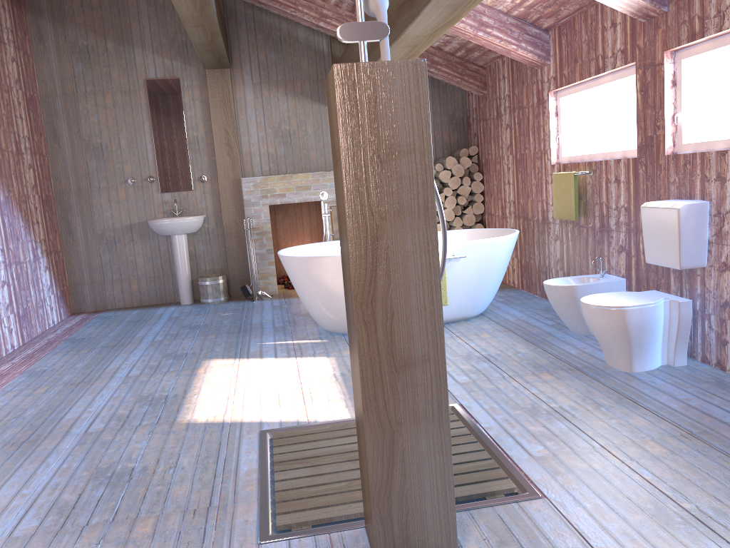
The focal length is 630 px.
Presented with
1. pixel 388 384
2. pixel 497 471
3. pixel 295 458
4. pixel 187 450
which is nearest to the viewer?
pixel 388 384

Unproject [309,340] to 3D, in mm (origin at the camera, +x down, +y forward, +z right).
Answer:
(506, 4799, -419)

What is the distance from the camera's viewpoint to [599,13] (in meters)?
4.25

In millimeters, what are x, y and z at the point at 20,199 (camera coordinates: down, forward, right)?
(-684, 5803, -3164)

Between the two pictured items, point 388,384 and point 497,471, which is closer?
point 388,384

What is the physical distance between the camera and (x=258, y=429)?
10.2ft

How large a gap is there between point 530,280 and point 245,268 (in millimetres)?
3096

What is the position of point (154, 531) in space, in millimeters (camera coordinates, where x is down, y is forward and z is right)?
(911, 2242, -747)

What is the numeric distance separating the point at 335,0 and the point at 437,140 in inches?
77.8

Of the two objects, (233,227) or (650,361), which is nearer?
(650,361)

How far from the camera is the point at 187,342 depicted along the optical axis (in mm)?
5085

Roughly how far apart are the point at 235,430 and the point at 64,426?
3.30ft

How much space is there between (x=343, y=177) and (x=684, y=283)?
2707 mm

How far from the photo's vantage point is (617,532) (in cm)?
200

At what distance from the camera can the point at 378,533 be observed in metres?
1.88

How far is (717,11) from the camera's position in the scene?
10.4ft

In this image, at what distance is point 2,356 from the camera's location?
5.12 metres

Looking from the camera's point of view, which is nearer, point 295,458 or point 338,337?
point 295,458

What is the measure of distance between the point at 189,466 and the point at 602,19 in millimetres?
3754

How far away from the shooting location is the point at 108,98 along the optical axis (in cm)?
667

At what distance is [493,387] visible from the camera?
3425 mm

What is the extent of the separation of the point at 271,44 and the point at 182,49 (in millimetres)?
951

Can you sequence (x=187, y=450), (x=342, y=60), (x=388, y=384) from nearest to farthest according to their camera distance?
(x=388, y=384), (x=187, y=450), (x=342, y=60)
